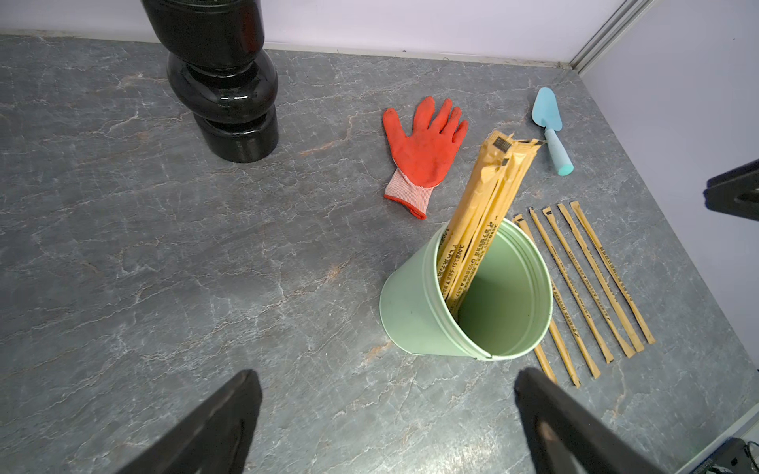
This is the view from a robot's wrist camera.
Q: Do the jaws appear to the right of the red glove? Return JSON.
A: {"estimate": false}
Q: If the robot picked up the red glove and carried it over to the mint-green cup, would it move up or down in the image? Return JSON.
A: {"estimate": "down"}
Q: Is the mint-green cup located right or left of the gripper in the camera view? Return JSON.
A: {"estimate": "right"}
Q: To be at the mint-green cup, must the red glove go farther from the camera or closer to it? Return JSON.
A: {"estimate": "closer"}
